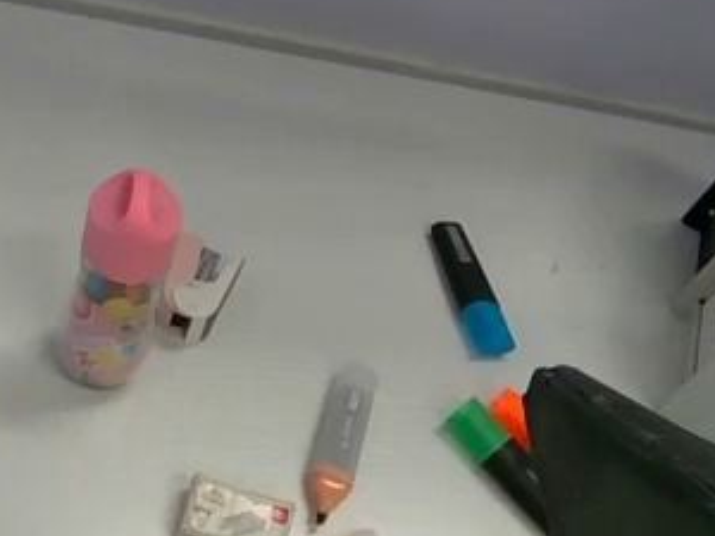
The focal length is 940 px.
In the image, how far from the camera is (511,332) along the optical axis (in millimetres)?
614

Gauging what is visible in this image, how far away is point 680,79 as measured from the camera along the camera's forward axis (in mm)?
884

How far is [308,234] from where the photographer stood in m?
0.60

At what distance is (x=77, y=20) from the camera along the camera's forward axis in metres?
0.65

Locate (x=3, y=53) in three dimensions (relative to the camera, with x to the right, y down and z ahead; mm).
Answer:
(-236, -143, 606)

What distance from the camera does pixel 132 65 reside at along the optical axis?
0.65 meters

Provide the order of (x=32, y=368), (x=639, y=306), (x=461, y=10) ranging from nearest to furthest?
1. (x=32, y=368)
2. (x=639, y=306)
3. (x=461, y=10)

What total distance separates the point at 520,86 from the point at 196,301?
451 millimetres

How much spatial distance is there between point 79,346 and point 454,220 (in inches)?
11.97

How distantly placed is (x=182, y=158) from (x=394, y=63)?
0.877ft

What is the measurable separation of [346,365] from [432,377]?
5.6 centimetres

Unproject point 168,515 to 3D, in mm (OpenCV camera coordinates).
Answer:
(-92, 120, 445)

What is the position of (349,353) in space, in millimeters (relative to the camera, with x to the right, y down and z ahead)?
(-6, 51, 552)

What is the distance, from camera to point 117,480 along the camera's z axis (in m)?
0.45

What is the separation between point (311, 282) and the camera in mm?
578

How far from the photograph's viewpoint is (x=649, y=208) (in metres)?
0.76

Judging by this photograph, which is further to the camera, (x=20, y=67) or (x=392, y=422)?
(x=20, y=67)

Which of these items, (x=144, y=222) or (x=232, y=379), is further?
(x=232, y=379)

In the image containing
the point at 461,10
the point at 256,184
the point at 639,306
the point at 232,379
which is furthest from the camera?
the point at 461,10

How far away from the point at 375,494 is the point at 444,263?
0.18 m

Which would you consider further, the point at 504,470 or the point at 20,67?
the point at 20,67

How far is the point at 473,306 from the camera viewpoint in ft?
1.96

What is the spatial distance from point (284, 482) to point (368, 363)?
10.1 cm
